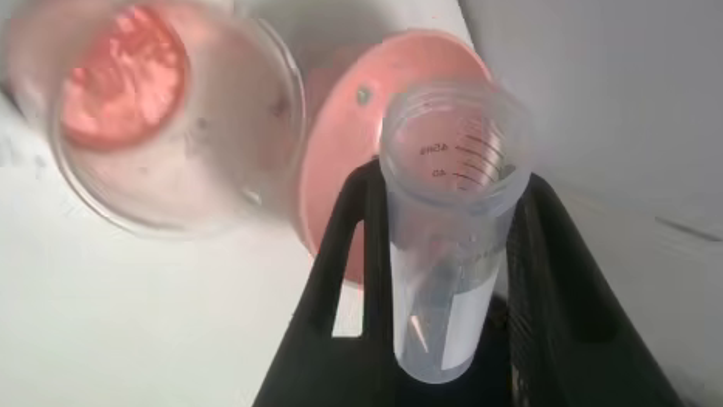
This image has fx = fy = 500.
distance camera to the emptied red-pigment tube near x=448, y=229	4.3 in
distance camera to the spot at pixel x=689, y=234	14.3 in
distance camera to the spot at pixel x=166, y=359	12.2 in
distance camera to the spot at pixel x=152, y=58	9.7 in
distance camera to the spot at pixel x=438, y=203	4.1 in
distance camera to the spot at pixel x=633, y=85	11.9 in
